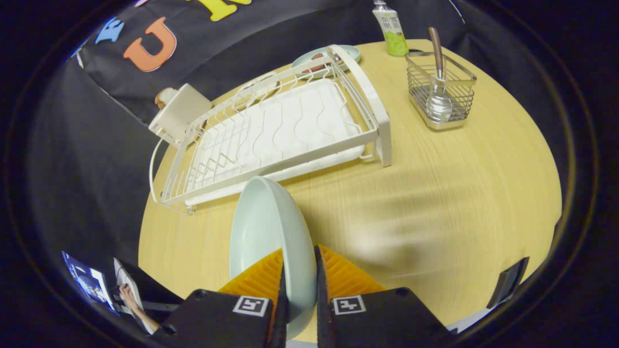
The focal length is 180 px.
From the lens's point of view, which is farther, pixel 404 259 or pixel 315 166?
pixel 315 166

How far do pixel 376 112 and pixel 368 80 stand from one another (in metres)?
0.045

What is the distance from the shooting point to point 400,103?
283mm

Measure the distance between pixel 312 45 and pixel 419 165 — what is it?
642mm

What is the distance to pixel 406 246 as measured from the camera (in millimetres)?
169

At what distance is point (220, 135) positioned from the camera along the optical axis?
0.416 metres

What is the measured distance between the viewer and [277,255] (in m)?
0.120

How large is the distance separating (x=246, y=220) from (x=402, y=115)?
309 millimetres

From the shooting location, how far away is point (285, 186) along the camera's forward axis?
0.271 meters

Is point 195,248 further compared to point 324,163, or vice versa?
point 195,248

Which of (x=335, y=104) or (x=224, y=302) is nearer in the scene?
(x=224, y=302)

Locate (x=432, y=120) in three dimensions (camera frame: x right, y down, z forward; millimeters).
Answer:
(183, -91, 213)

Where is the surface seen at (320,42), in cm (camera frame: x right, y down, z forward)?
(4.9, -56.8, 51.4)

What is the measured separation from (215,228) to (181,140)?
14.44 inches

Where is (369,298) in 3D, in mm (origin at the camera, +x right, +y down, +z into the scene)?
(28, 65, 60)

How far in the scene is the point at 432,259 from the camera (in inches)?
5.81

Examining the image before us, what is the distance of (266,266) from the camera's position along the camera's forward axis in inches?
4.08

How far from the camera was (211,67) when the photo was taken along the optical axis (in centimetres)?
54.9

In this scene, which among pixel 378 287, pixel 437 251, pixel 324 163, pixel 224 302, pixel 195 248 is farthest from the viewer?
pixel 195 248

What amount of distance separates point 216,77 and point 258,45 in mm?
241

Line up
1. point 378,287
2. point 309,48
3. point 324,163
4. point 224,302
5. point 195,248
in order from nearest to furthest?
point 224,302 < point 378,287 < point 324,163 < point 195,248 < point 309,48

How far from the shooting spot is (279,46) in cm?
52.2

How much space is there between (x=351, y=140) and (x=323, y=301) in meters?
0.169
